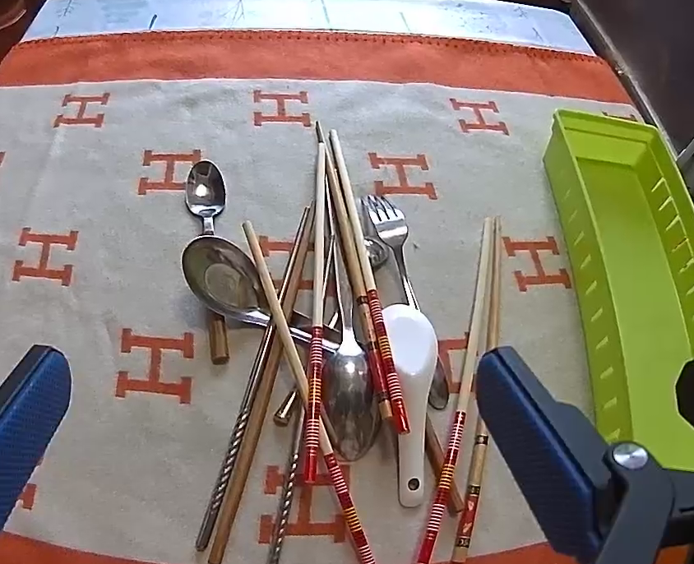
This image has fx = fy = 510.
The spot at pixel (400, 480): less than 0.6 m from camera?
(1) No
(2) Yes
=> (2) Yes
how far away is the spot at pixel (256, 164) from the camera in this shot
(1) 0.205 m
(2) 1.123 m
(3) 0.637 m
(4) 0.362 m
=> (4) 0.362 m
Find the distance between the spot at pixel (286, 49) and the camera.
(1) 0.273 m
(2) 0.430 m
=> (2) 0.430 m
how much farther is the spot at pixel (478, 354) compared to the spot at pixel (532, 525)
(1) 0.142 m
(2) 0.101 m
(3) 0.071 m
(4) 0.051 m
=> (4) 0.051 m
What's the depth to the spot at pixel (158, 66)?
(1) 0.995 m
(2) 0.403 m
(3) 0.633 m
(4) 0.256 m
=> (2) 0.403 m
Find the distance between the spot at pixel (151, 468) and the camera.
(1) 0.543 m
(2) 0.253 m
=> (2) 0.253 m
